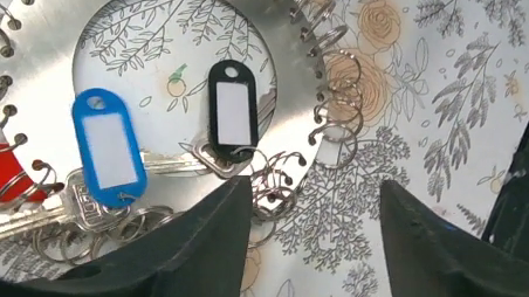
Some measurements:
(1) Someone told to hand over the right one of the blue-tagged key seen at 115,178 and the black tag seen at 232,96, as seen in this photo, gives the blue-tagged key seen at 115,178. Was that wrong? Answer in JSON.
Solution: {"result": "yes"}
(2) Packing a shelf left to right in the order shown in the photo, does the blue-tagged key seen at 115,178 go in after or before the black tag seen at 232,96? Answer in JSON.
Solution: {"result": "before"}
